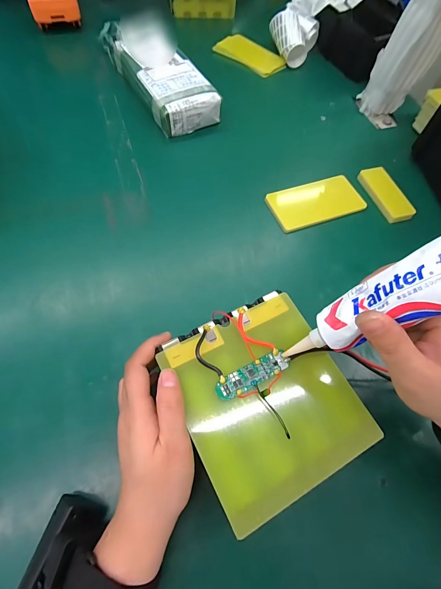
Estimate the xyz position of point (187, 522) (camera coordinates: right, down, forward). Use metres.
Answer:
(-0.029, 0.201, 0.265)

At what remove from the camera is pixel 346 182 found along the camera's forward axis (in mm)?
454

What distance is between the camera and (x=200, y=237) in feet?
1.357

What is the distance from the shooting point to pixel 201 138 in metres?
0.501

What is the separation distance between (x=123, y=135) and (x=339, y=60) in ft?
1.571

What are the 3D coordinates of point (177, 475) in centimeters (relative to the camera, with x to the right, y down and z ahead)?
(-3.1, 12.8, 21.4)

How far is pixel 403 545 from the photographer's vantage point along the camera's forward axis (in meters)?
0.267

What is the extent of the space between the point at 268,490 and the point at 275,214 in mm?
331

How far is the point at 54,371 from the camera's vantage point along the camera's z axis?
0.312m

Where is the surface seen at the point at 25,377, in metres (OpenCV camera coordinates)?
(-0.201, 0.086, 0.310)

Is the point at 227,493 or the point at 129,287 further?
the point at 129,287

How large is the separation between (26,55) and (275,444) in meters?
0.791

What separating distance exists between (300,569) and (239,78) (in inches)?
28.63

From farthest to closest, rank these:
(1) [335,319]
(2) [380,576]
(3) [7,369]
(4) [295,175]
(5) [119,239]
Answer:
(4) [295,175], (5) [119,239], (3) [7,369], (2) [380,576], (1) [335,319]

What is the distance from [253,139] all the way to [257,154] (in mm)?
32

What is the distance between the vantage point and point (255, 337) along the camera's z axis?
26.8 centimetres

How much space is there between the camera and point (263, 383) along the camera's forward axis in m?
0.247

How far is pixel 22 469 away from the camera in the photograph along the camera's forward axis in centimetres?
27.3

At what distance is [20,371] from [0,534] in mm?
138

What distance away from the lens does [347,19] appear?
56.7cm

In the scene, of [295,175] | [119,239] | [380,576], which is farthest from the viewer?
[295,175]

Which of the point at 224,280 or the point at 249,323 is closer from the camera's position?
the point at 249,323
